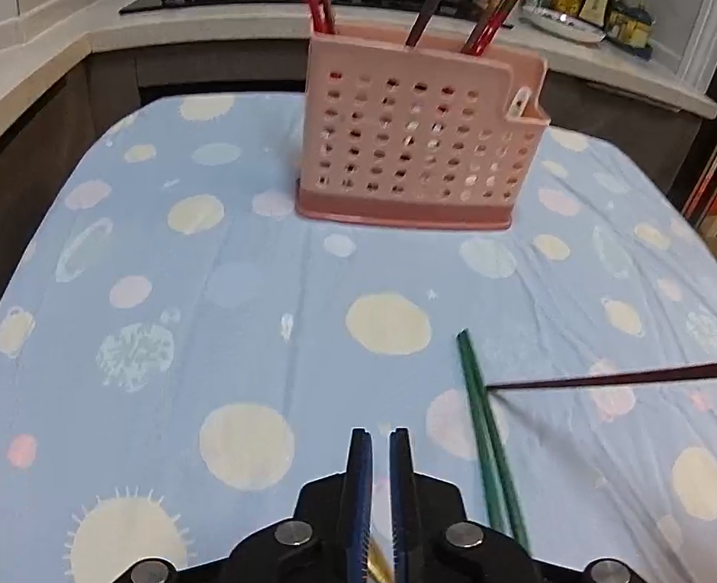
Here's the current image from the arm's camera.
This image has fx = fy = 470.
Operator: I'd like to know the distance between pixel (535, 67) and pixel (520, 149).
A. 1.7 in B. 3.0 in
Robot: B.
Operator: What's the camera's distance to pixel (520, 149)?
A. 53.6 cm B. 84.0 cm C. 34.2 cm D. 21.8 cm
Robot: C.
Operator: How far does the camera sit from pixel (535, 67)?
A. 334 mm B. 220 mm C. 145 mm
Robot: A.
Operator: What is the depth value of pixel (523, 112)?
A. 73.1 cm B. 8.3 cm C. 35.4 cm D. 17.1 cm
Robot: C.
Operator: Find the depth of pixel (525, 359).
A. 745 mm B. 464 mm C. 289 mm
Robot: C.
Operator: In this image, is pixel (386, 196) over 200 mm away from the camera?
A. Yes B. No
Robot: A.
